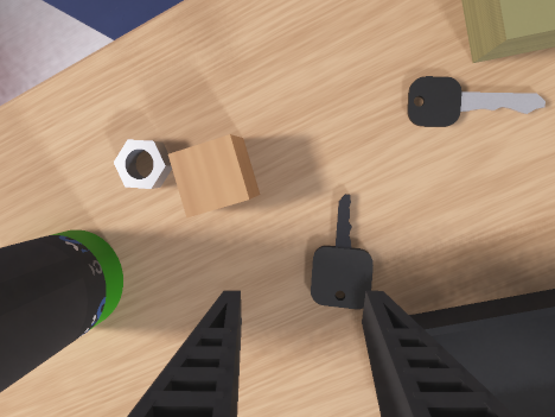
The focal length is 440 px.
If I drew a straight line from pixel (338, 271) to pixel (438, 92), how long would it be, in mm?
About 78 millimetres
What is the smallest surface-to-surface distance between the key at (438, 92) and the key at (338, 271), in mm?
About 36 millimetres
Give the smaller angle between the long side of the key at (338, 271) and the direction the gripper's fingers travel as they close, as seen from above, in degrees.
About 86°
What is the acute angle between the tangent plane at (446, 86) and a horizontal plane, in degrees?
About 0°
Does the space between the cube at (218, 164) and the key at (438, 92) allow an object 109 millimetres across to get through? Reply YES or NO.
NO
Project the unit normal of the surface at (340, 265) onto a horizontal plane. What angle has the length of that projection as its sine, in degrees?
About 0°
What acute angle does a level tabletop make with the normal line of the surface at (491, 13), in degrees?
About 0°
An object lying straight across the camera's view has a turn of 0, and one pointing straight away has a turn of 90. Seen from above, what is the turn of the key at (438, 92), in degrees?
About 3°
